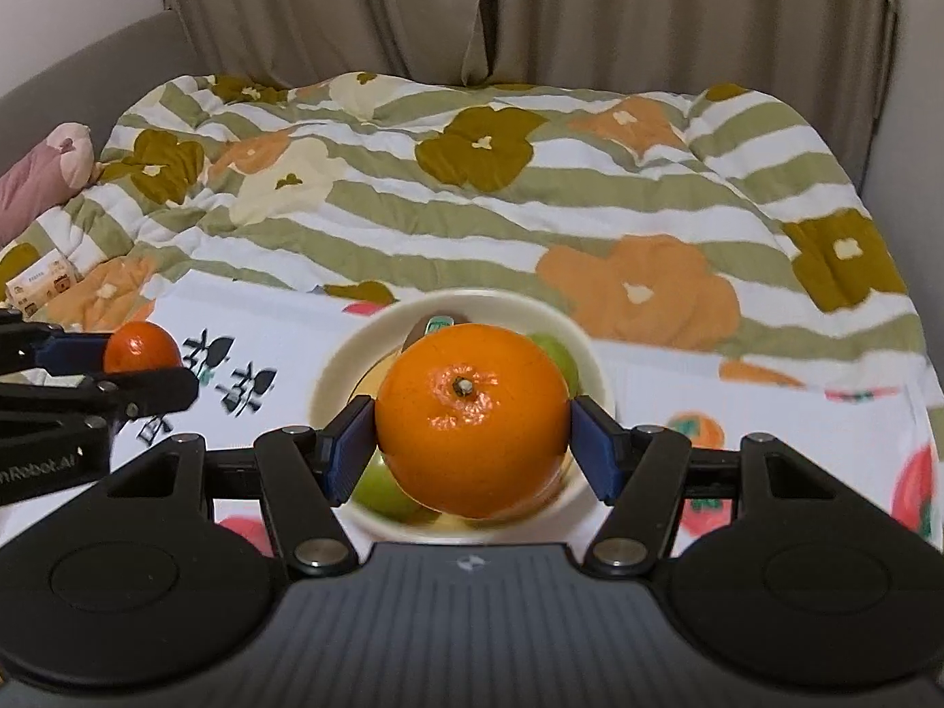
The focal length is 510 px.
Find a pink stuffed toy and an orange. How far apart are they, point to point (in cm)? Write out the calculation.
Pink stuffed toy: pixel (58, 165), depth ≈ 84.4 cm
Orange: pixel (470, 411), depth ≈ 11.9 cm
Offset across the image ≈ 96.9 cm
Depth offset = 84.4 − 11.9 = 72.5 cm
Distance = √(offset across the image² + depth offset²) = √(96.9² + 72.5²) = 121.0 cm
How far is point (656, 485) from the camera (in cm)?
7.4
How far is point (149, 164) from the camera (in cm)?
104.2
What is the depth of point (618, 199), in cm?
76.7
